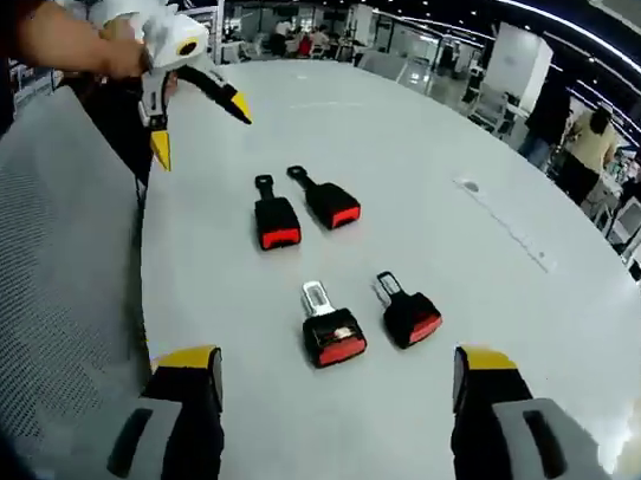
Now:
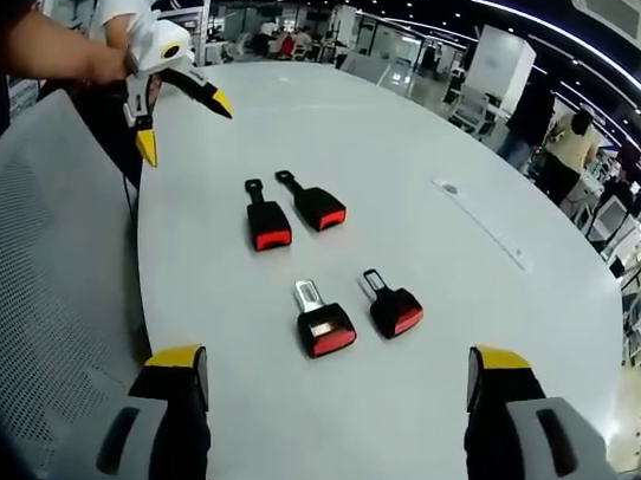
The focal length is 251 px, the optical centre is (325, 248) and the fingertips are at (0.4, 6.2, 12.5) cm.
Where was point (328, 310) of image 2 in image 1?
[336, 315]
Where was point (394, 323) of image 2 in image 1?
[409, 331]
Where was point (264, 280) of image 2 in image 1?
[271, 282]
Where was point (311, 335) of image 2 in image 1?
[316, 344]
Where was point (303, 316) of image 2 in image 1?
[310, 321]
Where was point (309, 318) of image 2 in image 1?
[315, 324]
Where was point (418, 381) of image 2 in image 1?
[435, 391]
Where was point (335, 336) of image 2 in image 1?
[343, 344]
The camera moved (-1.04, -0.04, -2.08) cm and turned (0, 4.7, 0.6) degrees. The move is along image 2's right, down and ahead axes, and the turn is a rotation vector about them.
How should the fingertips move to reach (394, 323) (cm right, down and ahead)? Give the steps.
Match in image 1: (409, 331)
Lens distortion: small
Corrected for the turn = (409, 331) rotated by (0, -4.7, -0.6) degrees = (388, 328)
Disparity in x = 388 - 394 = -6 px, too small to triangulate
Estimated depth ≈ 27.0 cm
Right of the camera ≈ 7.8 cm
Down from the camera ≈ 8.6 cm
From the fingertips = (right, down, depth) - fingertips = (7.8, 8.6, 27.0) - (0.4, 6.2, 12.5) = (7.4, 2.4, 14.5) cm
Between the fingers? no
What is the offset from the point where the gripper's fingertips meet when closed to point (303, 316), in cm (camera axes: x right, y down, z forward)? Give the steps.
Match in image 1: (310, 321)
Lens distortion: small
Corrected for the turn = (310, 321) rotated by (0, -4.7, -0.6) degrees = (290, 322)
Disparity in x = 290 - 303 = -13 px
Pixels from centre = 290 - 325 = -35 px
Depth = (focal length · move right - pixels from centre · move ahead) / disparity = (251 · (-1.04) - (-35) · (-2.08)) / (-13) = (-261.04 - 72.8) / (-13) = -333.84 / (-13) = 25.7 cm
Right of the camera ≈ -2.4 cm
Down from the camera ≈ 7.2 cm
From the fingertips = (right, down, depth) - fingertips = (-2.4, 7.2, 25.7) - (0.4, 6.2, 12.5) = (-2.8, 1.0, 13.2) cm
Between the fingers? no
